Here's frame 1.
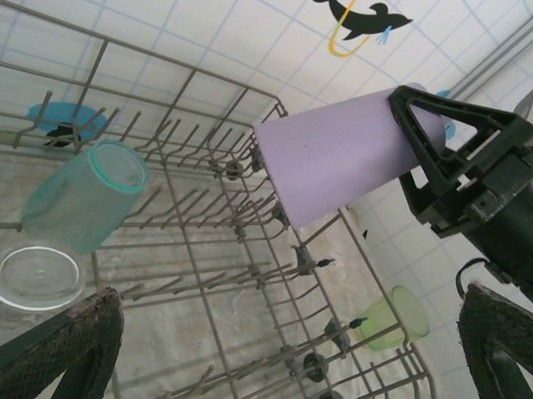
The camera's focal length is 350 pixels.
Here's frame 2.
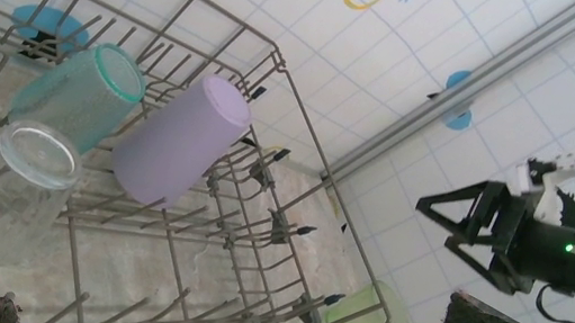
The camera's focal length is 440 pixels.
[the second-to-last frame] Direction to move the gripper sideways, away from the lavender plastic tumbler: left.
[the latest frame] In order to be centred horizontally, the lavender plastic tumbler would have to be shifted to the right.
